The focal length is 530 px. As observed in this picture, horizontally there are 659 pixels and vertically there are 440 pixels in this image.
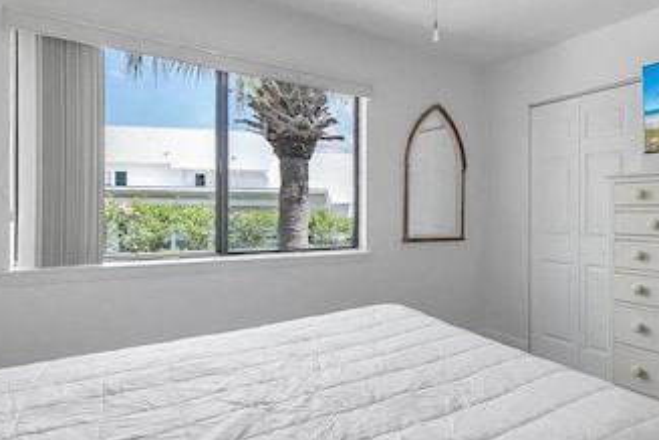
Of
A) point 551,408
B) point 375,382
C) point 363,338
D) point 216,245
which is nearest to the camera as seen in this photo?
point 551,408

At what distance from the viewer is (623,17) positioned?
320 centimetres

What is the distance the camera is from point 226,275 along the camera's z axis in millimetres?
3356

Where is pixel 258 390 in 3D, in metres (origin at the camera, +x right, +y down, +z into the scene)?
(-0.17, 0.46, 1.44)

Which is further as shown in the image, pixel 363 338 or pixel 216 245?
pixel 216 245

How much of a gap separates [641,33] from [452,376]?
9.18 feet

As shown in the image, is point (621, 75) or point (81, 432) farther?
point (621, 75)

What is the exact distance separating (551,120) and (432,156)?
0.94 m

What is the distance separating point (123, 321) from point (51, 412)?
173cm

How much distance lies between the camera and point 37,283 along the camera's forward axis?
116 inches

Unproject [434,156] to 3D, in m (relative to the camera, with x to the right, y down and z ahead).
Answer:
(0.85, -0.48, 4.17)

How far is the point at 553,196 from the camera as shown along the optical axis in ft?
12.3

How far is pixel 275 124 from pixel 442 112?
51.9 inches

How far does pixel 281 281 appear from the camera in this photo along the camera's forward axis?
3.49 metres

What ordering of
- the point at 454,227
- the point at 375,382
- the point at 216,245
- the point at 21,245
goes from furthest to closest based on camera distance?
the point at 454,227
the point at 216,245
the point at 21,245
the point at 375,382

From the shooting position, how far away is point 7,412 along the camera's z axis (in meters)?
1.41

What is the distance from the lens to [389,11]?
11.3 ft

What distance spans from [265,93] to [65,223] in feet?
4.54

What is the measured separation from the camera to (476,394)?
1274 mm

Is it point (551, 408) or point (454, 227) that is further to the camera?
point (454, 227)

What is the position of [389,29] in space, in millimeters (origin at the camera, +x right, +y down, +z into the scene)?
(451, -1251, 3758)

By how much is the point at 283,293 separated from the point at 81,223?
3.63 ft

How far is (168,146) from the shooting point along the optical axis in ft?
11.4
